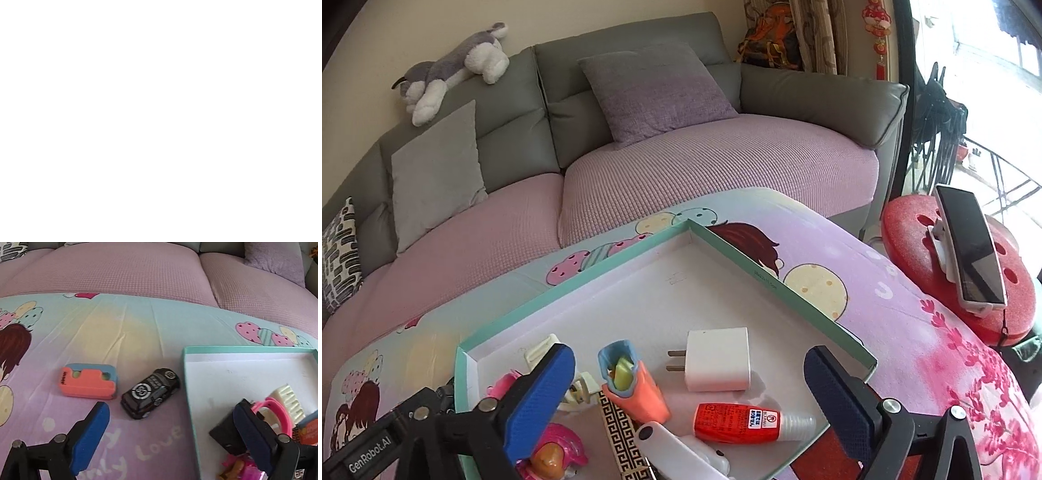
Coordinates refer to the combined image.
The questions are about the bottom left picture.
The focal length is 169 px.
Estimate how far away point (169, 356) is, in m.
0.230
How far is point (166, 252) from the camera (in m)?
0.527
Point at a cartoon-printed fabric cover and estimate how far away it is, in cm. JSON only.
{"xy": [116, 334], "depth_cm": 23.9}
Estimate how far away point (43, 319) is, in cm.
23.7
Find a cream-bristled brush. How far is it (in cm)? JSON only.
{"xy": [290, 398], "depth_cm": 15.4}
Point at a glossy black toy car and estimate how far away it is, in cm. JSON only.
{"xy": [151, 393], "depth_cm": 16.8}
